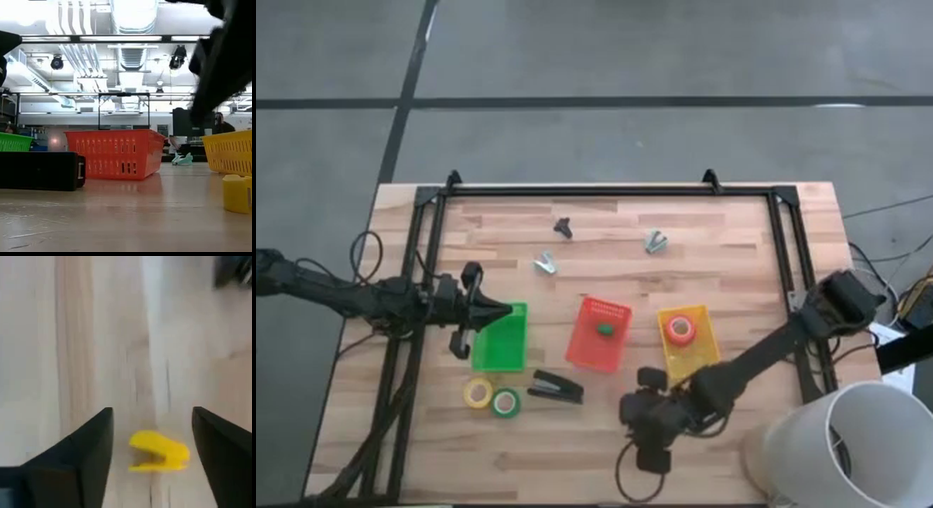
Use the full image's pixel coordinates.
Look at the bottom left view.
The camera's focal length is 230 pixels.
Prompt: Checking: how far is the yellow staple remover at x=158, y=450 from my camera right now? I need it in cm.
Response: 14.3 centimeters

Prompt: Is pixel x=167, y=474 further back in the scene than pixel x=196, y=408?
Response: yep

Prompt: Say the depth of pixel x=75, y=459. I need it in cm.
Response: 6.2 centimeters

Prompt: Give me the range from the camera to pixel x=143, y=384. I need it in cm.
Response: 16.5 centimeters

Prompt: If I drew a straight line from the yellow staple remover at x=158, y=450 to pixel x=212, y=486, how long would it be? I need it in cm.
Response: 5.7 centimeters

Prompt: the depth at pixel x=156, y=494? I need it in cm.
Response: 15.1 centimeters

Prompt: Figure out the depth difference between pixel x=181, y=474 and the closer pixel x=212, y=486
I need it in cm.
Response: 6.3 centimeters

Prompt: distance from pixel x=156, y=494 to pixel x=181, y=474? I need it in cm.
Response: 2.1 centimeters

